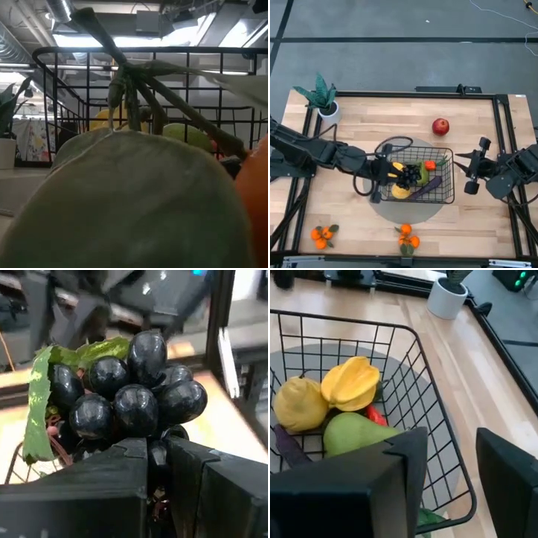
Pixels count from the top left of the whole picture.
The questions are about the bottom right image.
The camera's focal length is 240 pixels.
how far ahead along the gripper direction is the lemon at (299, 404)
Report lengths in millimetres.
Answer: That'd be 180 mm.
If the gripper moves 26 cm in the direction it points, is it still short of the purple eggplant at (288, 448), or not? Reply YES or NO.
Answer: NO
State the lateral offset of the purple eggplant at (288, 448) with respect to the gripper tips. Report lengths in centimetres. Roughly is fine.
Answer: Around 18 cm to the left.
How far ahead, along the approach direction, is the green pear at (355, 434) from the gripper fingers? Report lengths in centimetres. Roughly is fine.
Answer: About 15 cm.
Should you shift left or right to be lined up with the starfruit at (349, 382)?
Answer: Left, that's it.
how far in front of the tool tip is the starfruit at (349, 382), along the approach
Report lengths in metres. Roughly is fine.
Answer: Around 0.22 m forward.
